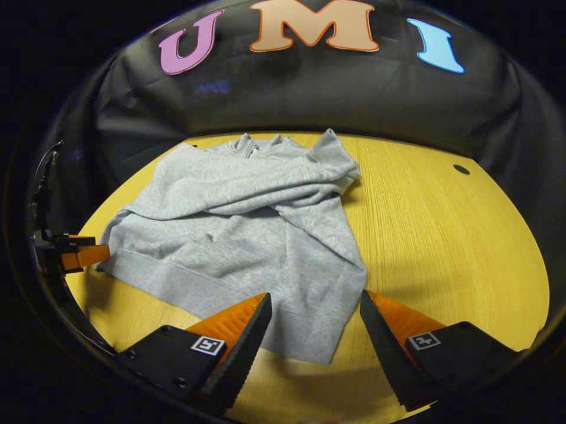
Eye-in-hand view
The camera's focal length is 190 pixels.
Quick one: depth of the surface at column 272, row 320? Answer in m.
Answer: 0.143 meters.
need distance the surface at column 415, row 118 to the surface at column 377, row 134
Answer in m.
Answer: 0.145 meters.
Which one is less deep in the scene, the surface at column 264, row 161 or the surface at column 248, row 125?
Answer: The surface at column 264, row 161.
Need the closer of the surface at column 415, row 118 and the surface at column 356, row 165 to the camera.
Answer: The surface at column 356, row 165.
Work out how far the surface at column 377, row 134 is from the camera's viewpoint. Answer in m.
Answer: 0.483 meters.
Tell me the distance between the surface at column 356, row 165 and the surface at column 264, row 161. Answer in m.
Answer: 0.186 meters.
Depth to the surface at column 213, row 109, please. Answer in m.
Answer: 0.529 meters.
What is the direct line distance between the surface at column 248, row 125 and the surface at column 213, row 109? Answer in m.
Answer: 0.149 meters.
